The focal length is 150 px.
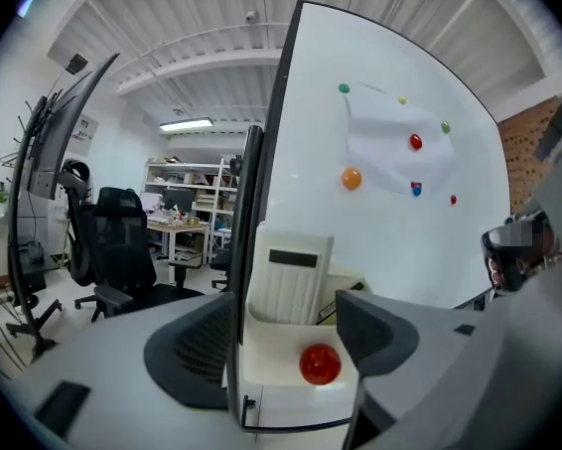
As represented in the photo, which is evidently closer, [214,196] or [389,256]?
[389,256]

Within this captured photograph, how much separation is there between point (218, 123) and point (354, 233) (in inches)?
148.93

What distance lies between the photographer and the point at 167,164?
268.0cm

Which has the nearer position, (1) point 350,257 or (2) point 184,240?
(1) point 350,257

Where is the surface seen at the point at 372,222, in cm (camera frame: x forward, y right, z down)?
(22.7, 15.4, -0.4)

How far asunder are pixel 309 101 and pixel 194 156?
432.4cm

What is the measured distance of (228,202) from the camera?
2.80 m

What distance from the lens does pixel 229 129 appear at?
2889 millimetres

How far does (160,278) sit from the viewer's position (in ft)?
6.04

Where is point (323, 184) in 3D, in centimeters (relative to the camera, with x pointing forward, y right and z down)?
(22.1, 6.5, -6.3)

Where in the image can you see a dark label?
[293, 259]

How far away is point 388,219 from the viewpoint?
22.8 centimetres

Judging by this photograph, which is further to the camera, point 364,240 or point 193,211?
point 193,211

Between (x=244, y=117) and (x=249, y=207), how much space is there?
3.40 m

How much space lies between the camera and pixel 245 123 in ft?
9.36

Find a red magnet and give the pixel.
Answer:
(319, 362)

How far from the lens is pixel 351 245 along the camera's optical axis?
226 mm

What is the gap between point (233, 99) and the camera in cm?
213.9

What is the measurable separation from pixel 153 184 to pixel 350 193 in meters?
3.70
